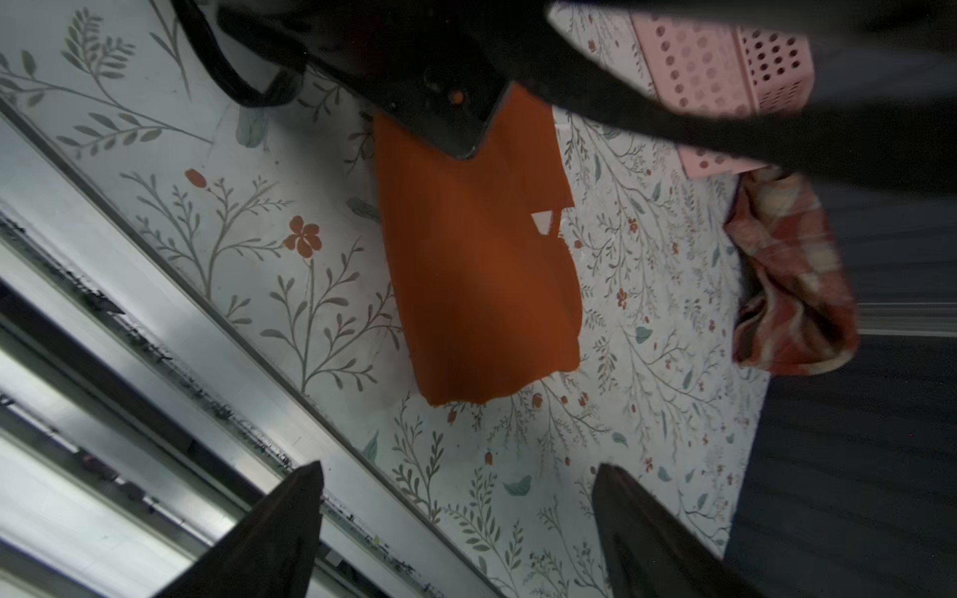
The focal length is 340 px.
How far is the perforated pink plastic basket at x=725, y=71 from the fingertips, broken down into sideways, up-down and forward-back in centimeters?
26.1 to the right, 12.6 up, 34.1 forward
